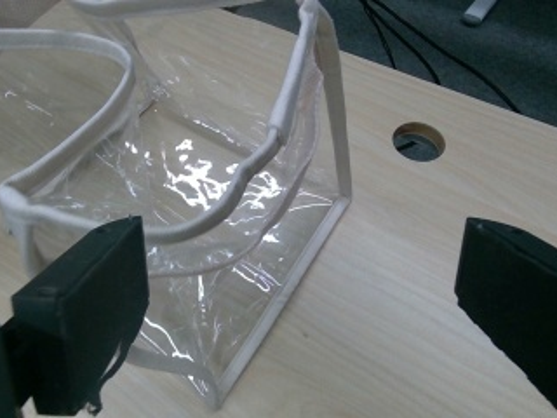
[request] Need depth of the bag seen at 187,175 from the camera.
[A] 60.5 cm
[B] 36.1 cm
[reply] [B]
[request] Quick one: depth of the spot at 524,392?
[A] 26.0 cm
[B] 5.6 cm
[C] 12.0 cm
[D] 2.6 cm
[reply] [A]
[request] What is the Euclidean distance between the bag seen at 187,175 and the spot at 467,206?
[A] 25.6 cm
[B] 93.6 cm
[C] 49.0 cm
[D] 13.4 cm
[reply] [A]
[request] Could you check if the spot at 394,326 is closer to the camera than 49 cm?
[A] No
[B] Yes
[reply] [B]
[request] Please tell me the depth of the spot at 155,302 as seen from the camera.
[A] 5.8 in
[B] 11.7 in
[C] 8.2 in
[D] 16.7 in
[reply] [B]
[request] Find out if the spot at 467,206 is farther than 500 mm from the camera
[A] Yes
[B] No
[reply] [B]
